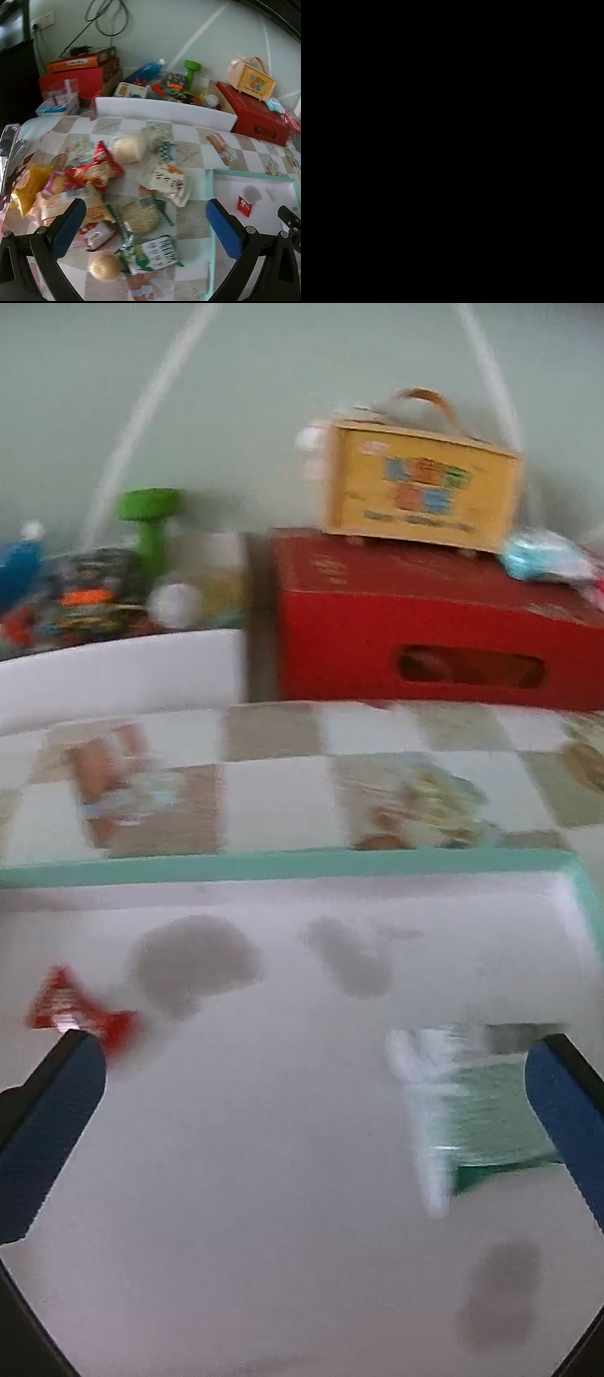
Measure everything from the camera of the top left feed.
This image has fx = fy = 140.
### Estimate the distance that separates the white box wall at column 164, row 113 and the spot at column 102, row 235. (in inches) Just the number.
12.6

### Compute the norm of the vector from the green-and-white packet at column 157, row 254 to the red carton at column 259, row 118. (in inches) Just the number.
20.9

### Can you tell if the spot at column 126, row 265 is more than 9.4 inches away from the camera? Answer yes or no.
no

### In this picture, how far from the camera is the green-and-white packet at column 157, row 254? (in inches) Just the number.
5.6

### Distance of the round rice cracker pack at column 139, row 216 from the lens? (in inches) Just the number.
7.0

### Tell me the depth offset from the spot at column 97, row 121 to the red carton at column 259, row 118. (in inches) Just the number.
2.6

